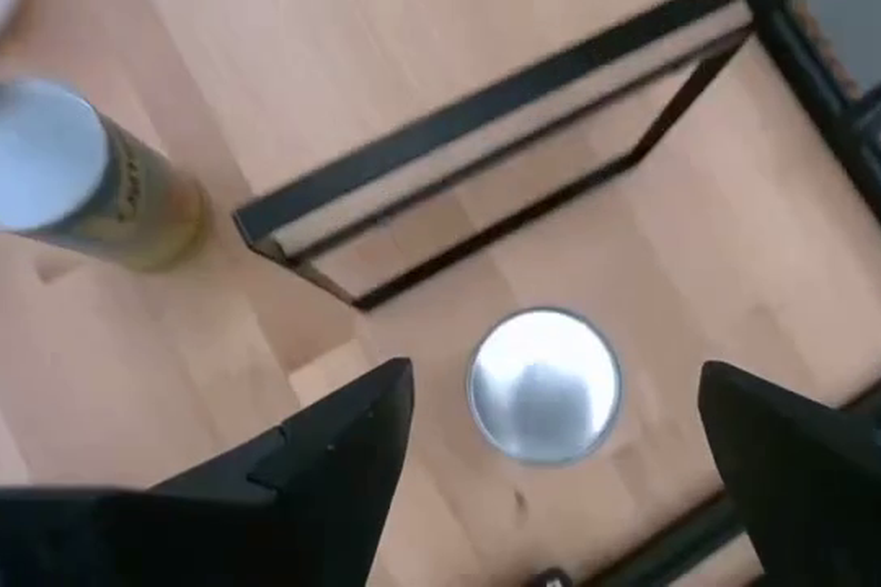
To bring the lid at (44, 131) within the gripper's grasp, should the gripper travel toward the camera image's left side?
Answer:
yes
After spinning the image half a turn, is the lid on the right-hand side?
Answer:
yes
